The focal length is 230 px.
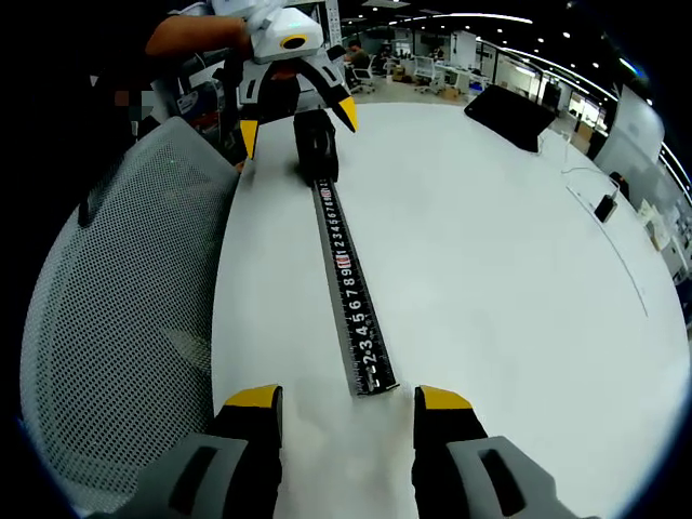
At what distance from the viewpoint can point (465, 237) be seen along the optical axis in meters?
0.200

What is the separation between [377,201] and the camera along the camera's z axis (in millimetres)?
235

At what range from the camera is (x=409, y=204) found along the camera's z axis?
9.05 inches

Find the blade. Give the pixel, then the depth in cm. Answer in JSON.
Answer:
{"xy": [348, 297], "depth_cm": 16.3}

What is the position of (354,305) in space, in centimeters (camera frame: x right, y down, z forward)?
(0.4, 2.2, 15.9)

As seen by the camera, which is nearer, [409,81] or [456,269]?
[456,269]

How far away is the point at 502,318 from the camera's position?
0.152 meters

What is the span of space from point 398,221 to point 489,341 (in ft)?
0.453

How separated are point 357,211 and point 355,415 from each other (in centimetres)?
18.5

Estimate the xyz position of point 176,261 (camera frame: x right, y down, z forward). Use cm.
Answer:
(-17.7, -1.3, 18.7)

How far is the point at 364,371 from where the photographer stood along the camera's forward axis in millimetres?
129

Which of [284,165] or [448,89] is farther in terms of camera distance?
[448,89]

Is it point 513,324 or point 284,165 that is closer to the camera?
point 513,324

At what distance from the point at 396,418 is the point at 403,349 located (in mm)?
48

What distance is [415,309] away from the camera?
0.539ft

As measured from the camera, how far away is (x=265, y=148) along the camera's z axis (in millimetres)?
356

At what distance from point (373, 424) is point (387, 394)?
22mm

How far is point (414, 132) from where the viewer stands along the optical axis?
34.5 cm
